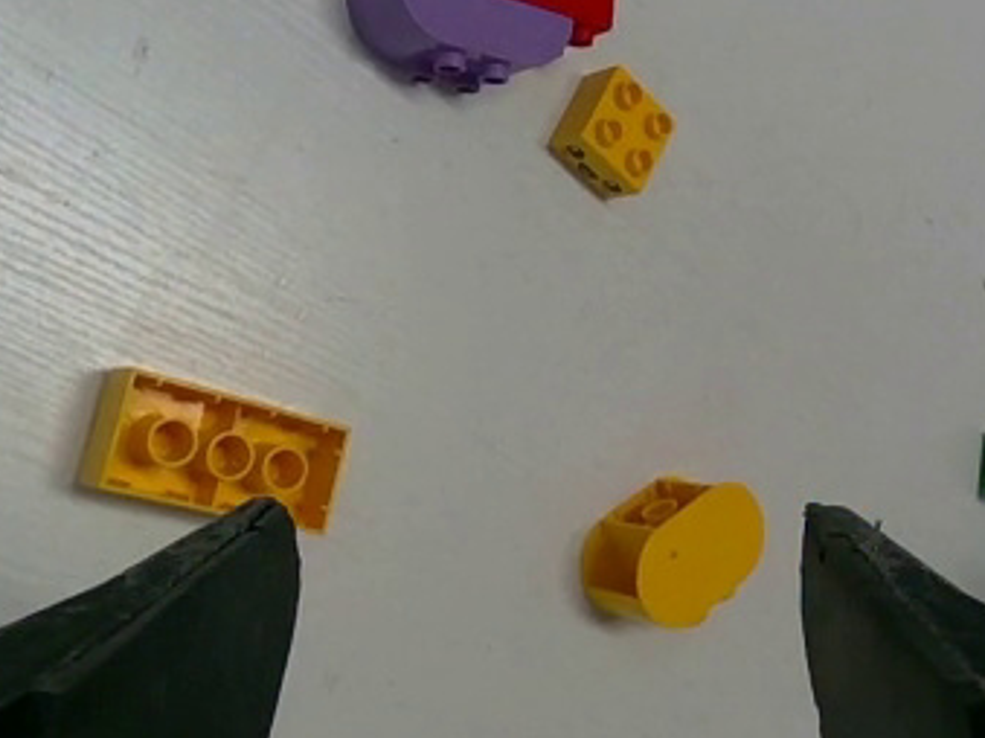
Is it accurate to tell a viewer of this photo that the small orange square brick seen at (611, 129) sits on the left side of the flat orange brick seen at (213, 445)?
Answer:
no
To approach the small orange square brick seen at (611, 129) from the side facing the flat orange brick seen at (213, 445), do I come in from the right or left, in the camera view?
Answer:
left
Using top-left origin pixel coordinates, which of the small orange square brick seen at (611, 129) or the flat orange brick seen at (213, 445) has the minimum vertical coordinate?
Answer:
the small orange square brick
